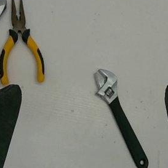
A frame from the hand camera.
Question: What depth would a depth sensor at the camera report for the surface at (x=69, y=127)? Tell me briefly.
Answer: I'd estimate 16.1 inches.

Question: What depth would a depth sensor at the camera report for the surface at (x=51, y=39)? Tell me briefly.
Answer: I'd estimate 17.1 inches.

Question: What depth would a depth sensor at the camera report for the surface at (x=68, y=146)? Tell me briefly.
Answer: I'd estimate 15.8 inches.

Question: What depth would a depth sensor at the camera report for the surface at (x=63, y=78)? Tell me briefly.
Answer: I'd estimate 16.7 inches.

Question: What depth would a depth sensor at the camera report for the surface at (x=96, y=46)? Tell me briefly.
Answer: I'd estimate 17.9 inches.

